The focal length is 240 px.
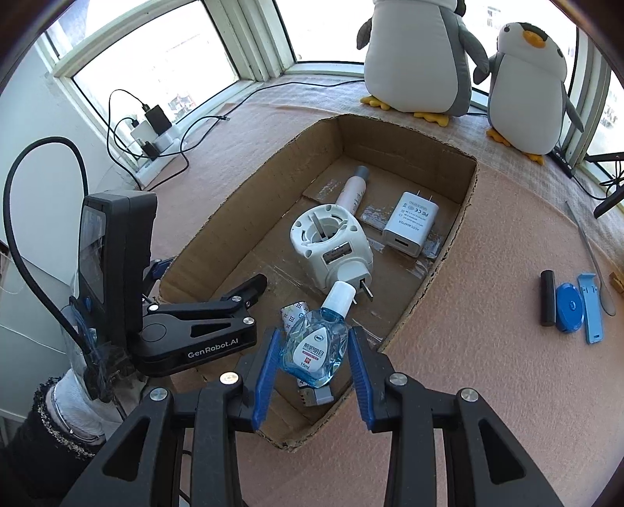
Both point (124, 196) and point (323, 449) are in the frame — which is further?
point (323, 449)

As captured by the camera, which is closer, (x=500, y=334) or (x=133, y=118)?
(x=500, y=334)

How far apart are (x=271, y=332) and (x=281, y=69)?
0.685 m

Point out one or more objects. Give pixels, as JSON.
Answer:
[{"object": "clear blue eye-drop bottle", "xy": [315, 347]}, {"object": "brown cardboard box", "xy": [449, 254]}]

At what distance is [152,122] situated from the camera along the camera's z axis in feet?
1.153

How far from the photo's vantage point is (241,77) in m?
0.492

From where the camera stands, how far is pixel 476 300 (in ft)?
0.564

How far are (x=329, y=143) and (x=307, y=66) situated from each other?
0.424m

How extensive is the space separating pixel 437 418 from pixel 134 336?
15.6 centimetres

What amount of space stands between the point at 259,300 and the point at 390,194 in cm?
16.8

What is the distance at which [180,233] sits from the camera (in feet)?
0.964

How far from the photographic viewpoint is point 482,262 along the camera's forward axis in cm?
18.4

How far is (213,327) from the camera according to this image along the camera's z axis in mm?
141

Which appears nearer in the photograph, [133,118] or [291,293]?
[291,293]

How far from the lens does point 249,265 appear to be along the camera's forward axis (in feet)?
0.771

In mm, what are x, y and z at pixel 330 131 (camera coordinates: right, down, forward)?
(20, -157, 240)

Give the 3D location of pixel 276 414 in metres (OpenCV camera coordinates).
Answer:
(-0.028, 0.113, 0.163)

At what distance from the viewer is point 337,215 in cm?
18.3
